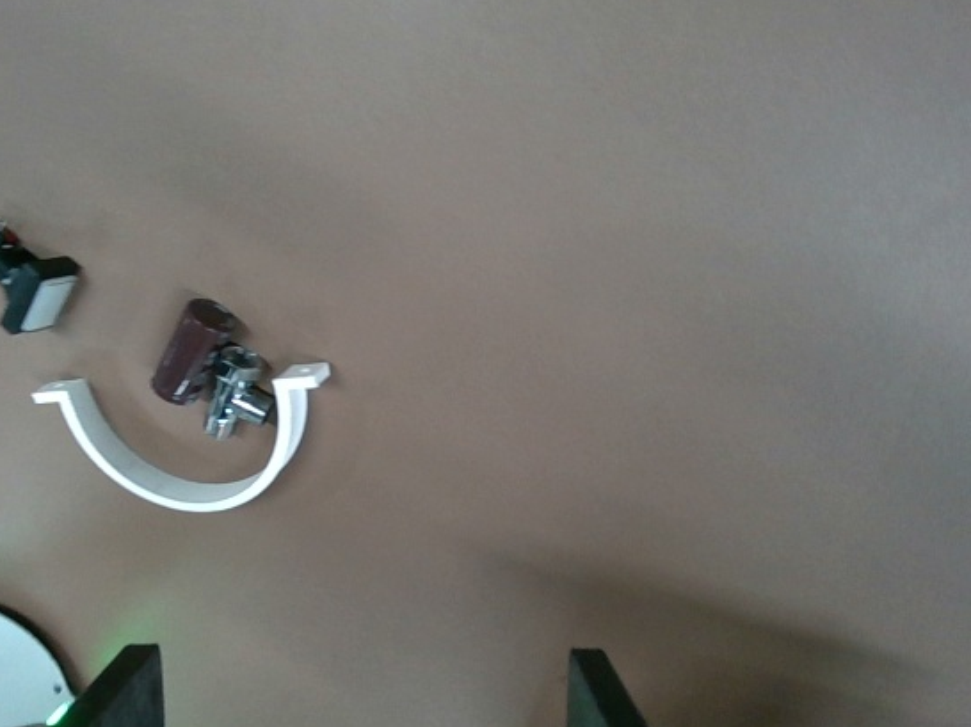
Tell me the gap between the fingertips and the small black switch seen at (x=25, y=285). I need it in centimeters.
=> 34.7 centimeters
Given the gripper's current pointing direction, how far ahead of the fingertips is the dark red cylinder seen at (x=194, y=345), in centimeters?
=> 24.0 centimeters
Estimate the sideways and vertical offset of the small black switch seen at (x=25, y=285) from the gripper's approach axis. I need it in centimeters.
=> 21.3 centimeters left, then 12.3 centimeters up
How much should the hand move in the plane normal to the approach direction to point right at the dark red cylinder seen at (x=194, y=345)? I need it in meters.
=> 0.112 meters left, then 0.087 meters up
